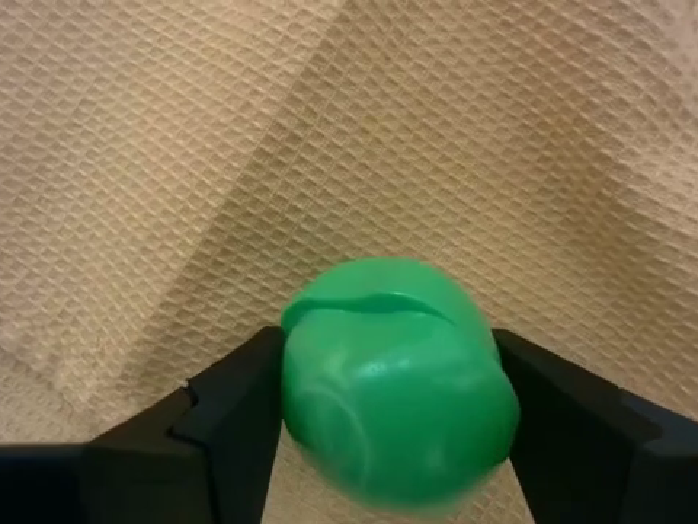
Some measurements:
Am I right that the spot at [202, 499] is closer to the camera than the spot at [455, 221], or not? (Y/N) Y
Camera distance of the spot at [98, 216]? about 11.7 cm
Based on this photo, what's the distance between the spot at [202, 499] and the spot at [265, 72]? about 9.4 cm
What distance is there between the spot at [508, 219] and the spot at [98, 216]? about 10.3 cm
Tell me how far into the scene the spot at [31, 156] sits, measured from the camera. about 11.8 cm
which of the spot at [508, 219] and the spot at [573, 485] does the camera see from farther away the spot at [508, 219]
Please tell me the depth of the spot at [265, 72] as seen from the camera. about 11.4 cm
